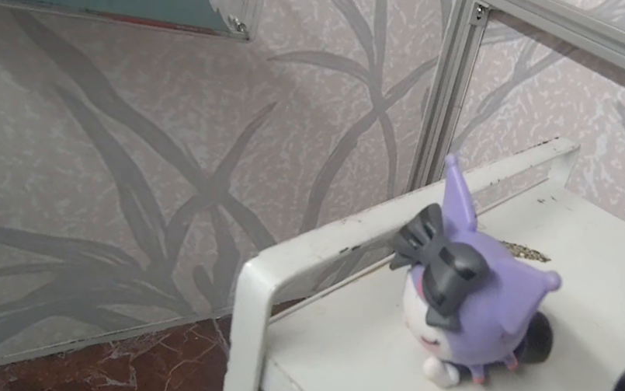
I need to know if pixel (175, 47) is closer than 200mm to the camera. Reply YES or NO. NO.
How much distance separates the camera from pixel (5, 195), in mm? Somewhere near 553mm.
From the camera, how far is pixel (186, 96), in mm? Depth: 571mm.
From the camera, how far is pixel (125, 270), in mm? Roughly 641mm from the viewpoint.
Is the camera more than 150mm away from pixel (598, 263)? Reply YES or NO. YES.
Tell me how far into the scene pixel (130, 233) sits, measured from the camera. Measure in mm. Pixel (130, 233) sits about 623mm away.
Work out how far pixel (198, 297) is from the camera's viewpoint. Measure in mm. It's 701mm away.
